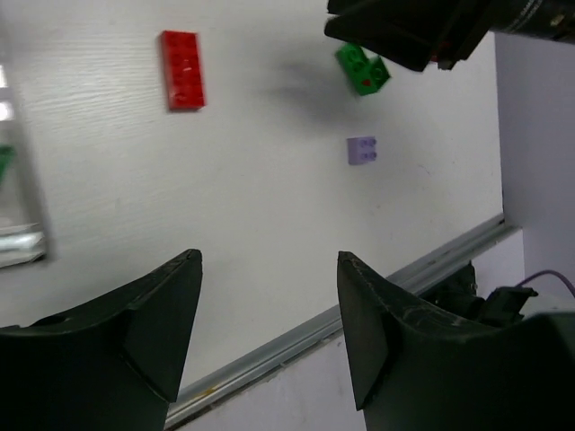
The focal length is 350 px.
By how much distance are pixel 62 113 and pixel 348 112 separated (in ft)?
1.01

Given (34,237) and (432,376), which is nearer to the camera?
(432,376)

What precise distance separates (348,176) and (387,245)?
127 mm

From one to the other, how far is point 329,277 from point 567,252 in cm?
52.8

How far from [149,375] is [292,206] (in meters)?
0.33

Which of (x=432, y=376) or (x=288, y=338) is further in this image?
(x=288, y=338)

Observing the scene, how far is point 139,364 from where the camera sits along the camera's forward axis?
0.284 ft

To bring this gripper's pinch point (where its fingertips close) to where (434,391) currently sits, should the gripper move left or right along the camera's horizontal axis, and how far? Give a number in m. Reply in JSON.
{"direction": "right", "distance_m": 0.031}

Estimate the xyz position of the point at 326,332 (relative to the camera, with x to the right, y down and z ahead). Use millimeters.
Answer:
(60, 150, 463)

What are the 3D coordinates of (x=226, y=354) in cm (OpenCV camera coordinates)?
(-5.9, 14.9, 38.7)

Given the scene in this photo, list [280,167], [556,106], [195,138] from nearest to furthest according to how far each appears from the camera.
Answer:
[195,138] < [280,167] < [556,106]

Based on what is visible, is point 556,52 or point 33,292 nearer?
point 33,292

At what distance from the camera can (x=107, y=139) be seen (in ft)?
0.99

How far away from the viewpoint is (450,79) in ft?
1.79

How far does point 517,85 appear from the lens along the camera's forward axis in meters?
0.63

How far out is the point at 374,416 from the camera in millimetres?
90

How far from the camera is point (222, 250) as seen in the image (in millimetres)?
370

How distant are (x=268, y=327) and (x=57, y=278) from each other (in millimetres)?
223

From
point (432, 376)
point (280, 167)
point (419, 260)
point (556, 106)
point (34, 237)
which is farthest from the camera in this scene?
point (556, 106)

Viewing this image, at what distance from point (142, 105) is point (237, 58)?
109 millimetres

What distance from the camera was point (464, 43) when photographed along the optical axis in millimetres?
238

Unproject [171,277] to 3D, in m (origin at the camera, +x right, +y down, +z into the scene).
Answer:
(-0.034, 0.018, 0.110)

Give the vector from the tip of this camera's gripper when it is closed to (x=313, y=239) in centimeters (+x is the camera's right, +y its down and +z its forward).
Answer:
(4.5, 0.8, 28.4)

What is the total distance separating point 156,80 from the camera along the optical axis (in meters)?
0.32

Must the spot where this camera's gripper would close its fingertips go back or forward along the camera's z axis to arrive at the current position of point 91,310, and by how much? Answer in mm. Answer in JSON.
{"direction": "back", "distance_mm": 66}

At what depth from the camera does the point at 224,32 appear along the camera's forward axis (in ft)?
1.13

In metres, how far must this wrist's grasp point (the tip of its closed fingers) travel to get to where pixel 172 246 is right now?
0.22
